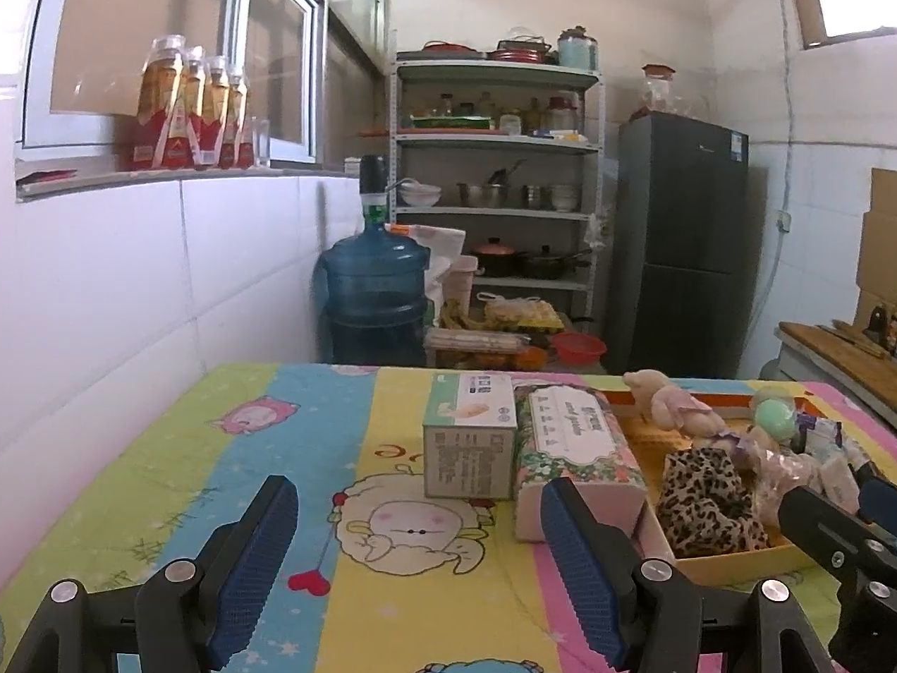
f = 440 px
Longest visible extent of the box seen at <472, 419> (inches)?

4.0 in

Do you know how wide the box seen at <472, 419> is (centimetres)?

6.2 cm

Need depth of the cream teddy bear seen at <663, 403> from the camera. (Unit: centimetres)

34.2 cm

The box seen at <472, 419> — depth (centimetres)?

29.9 cm

